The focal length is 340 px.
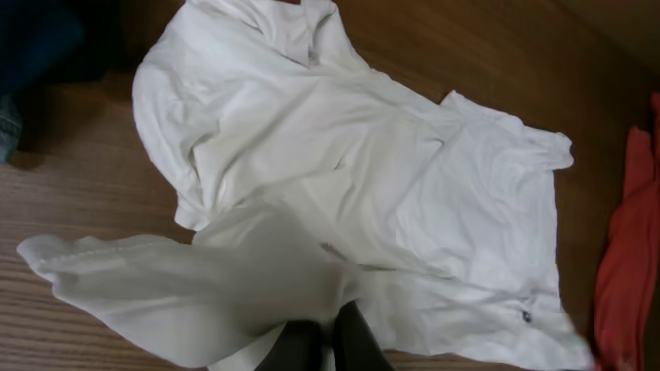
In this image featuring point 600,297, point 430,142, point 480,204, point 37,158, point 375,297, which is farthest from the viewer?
point 600,297

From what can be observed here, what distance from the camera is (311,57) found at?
0.34 meters

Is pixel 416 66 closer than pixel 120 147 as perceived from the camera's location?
No

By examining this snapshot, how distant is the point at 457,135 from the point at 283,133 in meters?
0.23

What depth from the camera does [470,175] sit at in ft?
1.39

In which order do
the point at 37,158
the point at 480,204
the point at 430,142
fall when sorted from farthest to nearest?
the point at 480,204 > the point at 430,142 > the point at 37,158

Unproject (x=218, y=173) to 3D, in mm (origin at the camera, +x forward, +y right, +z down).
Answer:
(291, -98, -11)

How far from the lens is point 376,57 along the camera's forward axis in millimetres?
388

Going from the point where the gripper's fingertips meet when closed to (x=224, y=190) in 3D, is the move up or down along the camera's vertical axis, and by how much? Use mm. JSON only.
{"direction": "up", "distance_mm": 30}

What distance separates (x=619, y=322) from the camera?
56.4 centimetres

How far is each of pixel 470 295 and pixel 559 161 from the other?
251mm

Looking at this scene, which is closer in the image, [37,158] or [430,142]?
[37,158]

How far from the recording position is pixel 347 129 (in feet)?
1.15

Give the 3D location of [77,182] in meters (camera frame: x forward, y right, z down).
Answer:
(0.258, -0.197, -0.003)

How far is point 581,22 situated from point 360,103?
50.8 centimetres

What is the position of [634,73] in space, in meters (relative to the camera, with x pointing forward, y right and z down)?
(0.660, 0.606, -0.225)

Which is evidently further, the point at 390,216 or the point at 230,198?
the point at 390,216

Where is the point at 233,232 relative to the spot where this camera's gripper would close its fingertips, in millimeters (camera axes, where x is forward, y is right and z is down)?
(185, -81, 5)

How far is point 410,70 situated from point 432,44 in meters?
0.05

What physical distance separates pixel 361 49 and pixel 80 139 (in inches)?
11.25

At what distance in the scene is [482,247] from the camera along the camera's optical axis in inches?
16.73

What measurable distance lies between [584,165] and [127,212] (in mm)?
673

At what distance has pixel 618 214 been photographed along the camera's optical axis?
600 millimetres

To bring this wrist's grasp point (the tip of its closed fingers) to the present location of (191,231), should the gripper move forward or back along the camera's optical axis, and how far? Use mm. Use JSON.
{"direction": "forward", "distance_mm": 197}

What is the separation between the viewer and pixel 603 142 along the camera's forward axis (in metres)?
0.60

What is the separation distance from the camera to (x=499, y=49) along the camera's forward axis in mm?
484

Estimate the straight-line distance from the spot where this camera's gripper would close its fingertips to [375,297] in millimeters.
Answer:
283
